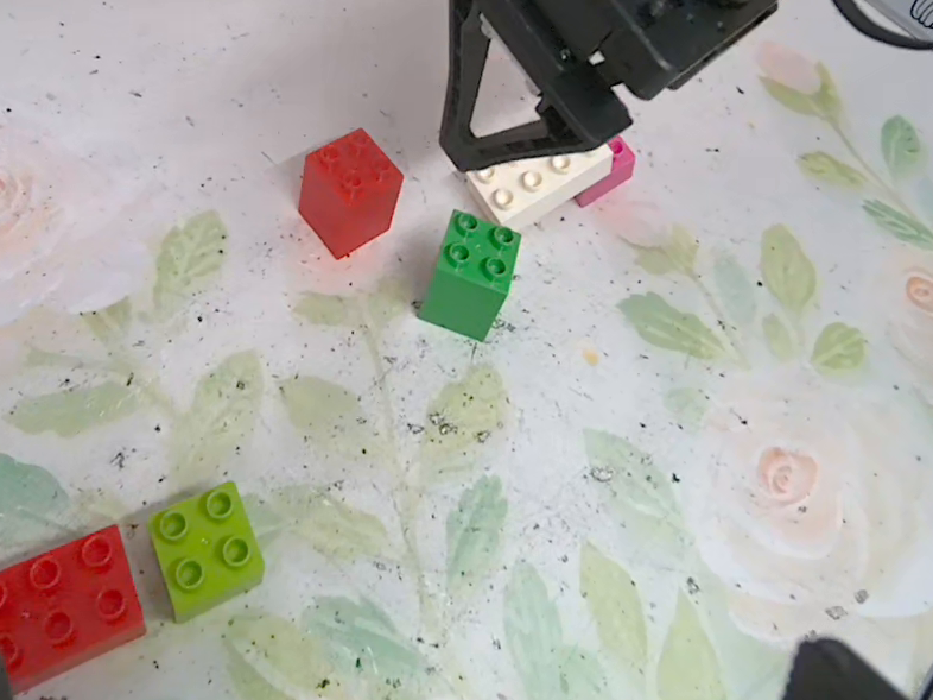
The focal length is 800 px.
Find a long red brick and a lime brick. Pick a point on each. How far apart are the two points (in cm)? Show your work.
Long red brick: pixel (32, 604), depth ≈ 24.7 cm
Lime brick: pixel (210, 547), depth ≈ 26.4 cm
Offset across the image ≈ 5.1 cm
Depth offset = 26.4 - 24.7 = 1.7 cm
Total distance = √(offset across the image² + depth offset²) = √(5.1² + 1.7²) = 5.4 cm
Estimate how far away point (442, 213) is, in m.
0.388
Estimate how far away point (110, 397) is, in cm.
30.7
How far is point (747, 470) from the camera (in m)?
0.340
